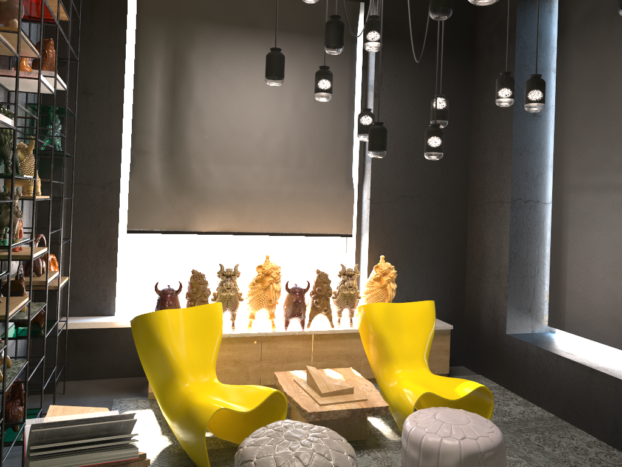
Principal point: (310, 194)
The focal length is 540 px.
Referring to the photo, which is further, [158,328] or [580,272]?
[580,272]

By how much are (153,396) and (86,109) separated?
8.27ft

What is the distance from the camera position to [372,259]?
5290 millimetres

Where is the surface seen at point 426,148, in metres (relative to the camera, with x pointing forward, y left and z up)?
(3.50, -0.75, 0.30)

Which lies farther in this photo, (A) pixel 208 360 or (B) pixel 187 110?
(B) pixel 187 110

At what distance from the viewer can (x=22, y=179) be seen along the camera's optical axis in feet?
10.1

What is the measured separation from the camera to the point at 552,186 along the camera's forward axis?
5.03 m

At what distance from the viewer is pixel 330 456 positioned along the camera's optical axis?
2.76 meters

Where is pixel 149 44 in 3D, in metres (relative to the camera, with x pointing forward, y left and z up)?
(4.90, 1.48, 1.37)

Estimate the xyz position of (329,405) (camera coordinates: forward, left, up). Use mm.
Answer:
(3564, -123, -1397)

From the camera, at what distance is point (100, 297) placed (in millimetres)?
4780

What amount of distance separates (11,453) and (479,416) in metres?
2.94

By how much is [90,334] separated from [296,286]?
189 cm

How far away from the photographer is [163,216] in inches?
194

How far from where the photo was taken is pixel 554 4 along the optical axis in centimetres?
509

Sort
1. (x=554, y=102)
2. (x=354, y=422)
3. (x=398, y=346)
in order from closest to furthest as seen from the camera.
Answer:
1. (x=354, y=422)
2. (x=398, y=346)
3. (x=554, y=102)

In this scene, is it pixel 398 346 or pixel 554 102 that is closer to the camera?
pixel 398 346

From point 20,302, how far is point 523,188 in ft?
13.7

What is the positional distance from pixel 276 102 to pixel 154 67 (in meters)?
1.17

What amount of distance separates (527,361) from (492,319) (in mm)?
570

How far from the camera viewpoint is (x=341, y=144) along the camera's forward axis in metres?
5.43

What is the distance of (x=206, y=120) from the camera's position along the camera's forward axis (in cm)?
503

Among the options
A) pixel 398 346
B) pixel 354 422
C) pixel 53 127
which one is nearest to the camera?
pixel 53 127
